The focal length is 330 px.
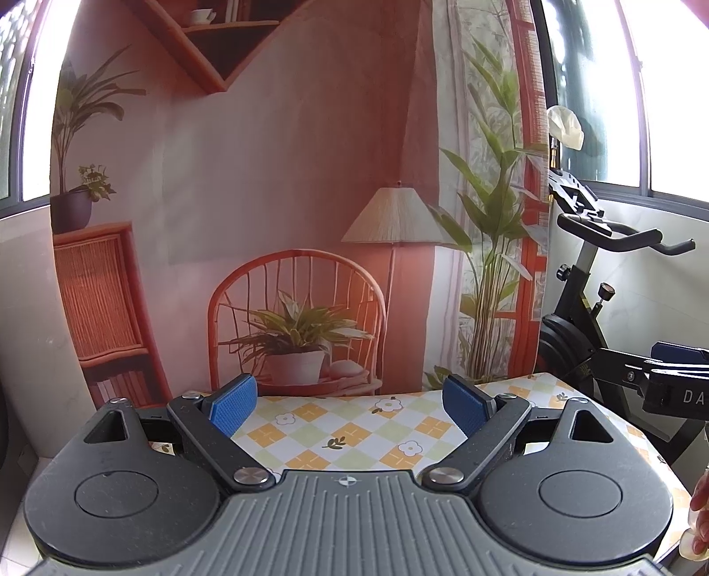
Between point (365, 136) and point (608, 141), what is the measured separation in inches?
49.03

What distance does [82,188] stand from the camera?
0.484 m

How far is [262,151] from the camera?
58.8cm

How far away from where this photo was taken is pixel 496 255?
0.813 metres

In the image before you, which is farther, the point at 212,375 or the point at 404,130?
the point at 212,375

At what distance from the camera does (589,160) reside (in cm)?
113.3

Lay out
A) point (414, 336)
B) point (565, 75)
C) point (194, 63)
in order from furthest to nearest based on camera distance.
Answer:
point (565, 75), point (414, 336), point (194, 63)

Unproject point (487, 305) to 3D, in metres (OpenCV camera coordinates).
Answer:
(0.382, 0.021, 0.852)

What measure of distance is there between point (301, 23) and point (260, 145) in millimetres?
294

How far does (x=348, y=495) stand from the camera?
5.5 centimetres

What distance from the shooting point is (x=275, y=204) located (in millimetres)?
630

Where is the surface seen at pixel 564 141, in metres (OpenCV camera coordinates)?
(0.911, -0.658, 1.055)

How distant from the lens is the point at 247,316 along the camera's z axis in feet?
2.295

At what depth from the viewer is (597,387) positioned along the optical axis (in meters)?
0.795

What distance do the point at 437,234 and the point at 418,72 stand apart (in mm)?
391

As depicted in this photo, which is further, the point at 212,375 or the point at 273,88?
the point at 212,375

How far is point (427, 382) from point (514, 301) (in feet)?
1.114

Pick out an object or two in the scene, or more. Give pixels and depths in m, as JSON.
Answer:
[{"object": "black exercise bike", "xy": [576, 297], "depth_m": 0.863}, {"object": "checked floral tablecloth", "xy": [350, 439], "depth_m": 0.585}]
